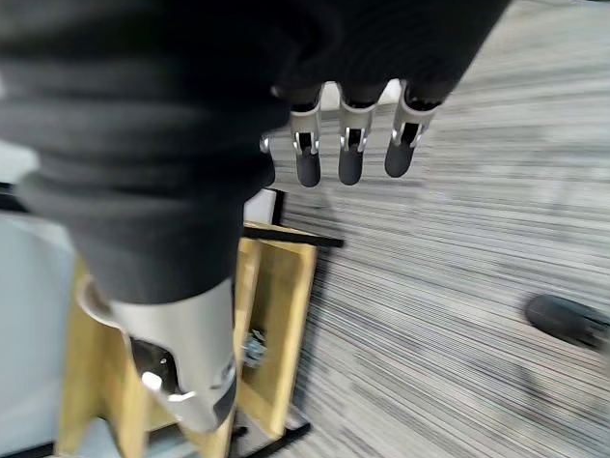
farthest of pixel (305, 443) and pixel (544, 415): pixel (305, 443)
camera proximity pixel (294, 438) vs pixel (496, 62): pixel (496, 62)
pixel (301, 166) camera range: 179 millimetres
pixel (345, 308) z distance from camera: 751 millimetres
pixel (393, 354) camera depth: 658 millimetres
